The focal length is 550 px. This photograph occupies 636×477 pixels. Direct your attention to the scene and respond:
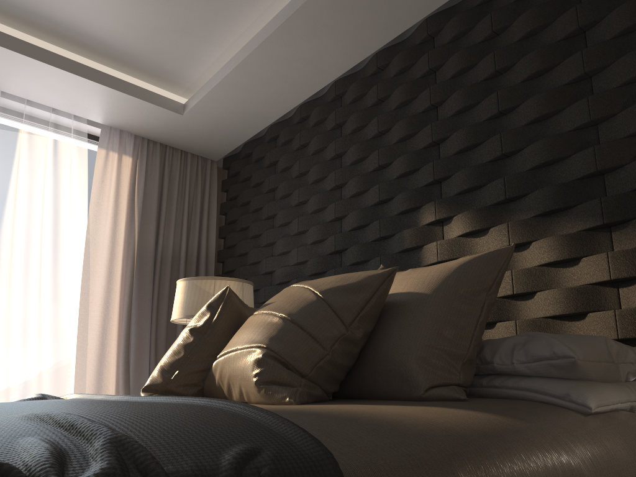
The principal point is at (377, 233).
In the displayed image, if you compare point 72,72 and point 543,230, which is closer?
point 543,230

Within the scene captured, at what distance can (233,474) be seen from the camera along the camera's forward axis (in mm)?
688

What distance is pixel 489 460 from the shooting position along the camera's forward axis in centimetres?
101

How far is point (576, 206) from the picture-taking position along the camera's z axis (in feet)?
6.68

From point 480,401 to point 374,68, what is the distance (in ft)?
7.19

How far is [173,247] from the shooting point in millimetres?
4282

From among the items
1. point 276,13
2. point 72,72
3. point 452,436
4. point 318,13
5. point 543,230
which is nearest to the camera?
point 452,436

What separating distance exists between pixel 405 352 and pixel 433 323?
0.39 ft

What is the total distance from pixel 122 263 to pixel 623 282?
11.2 ft

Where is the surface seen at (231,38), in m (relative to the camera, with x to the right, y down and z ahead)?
(-0.88, -1.18, 3.30)

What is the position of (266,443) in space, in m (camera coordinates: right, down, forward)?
(-0.16, 0.31, 0.80)

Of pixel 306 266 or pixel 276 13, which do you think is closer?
pixel 276 13

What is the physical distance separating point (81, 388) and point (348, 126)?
7.97 ft

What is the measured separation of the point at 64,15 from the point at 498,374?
3033 millimetres

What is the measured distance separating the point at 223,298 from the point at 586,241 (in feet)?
4.25

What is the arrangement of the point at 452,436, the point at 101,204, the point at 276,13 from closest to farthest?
1. the point at 452,436
2. the point at 276,13
3. the point at 101,204

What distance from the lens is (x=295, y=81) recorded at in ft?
11.3

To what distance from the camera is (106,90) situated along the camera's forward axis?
11.5 ft

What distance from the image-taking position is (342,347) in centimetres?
159

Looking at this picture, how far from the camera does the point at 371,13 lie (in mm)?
2810

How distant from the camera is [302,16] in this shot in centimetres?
283

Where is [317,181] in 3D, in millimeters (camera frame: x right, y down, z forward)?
(-385, -328, 3449)

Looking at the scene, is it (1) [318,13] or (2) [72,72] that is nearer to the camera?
(1) [318,13]
